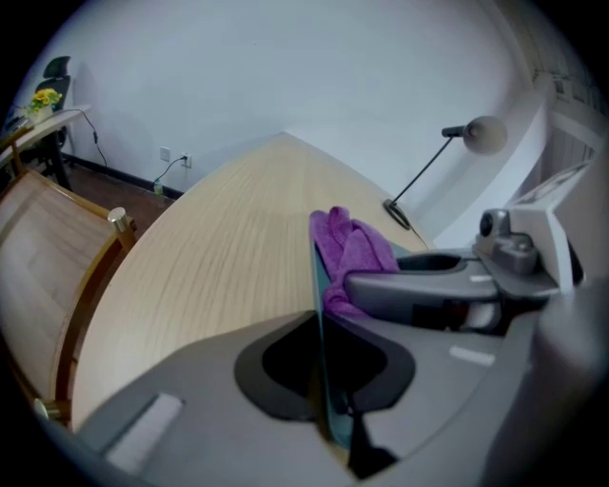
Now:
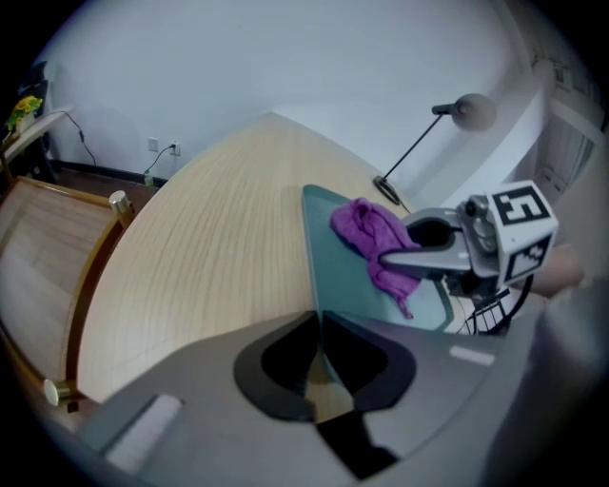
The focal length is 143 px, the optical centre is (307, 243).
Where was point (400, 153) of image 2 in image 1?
[408, 175]
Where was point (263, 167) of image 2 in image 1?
[275, 194]
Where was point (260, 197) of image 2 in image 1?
[271, 231]
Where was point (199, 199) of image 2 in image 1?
[203, 233]
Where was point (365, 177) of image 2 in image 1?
[375, 200]
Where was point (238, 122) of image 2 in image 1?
[250, 139]
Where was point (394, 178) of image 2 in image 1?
[403, 201]
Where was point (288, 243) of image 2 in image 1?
[302, 290]
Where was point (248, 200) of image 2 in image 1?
[259, 235]
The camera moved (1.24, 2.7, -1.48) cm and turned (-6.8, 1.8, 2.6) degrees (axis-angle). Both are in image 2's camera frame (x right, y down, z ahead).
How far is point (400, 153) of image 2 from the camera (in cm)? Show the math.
Match in image 1: (408, 175)
Lens distortion: too large to triangulate
Depth by eye ~ 76.6 cm
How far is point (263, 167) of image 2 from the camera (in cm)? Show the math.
Match in image 1: (275, 194)
Lens distortion: too large to triangulate
Depth by eye ~ 20.6 cm
